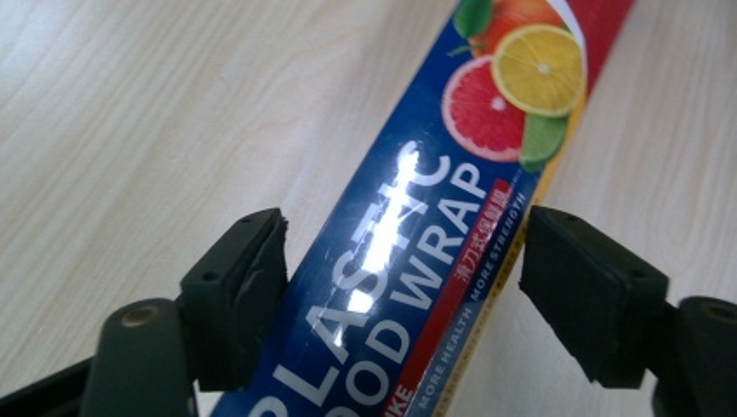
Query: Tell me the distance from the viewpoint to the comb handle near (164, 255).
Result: no comb handle in view
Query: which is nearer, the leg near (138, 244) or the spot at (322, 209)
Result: no leg in view
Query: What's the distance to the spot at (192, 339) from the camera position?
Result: about 6.6 cm
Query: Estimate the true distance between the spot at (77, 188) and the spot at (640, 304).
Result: about 18.6 cm
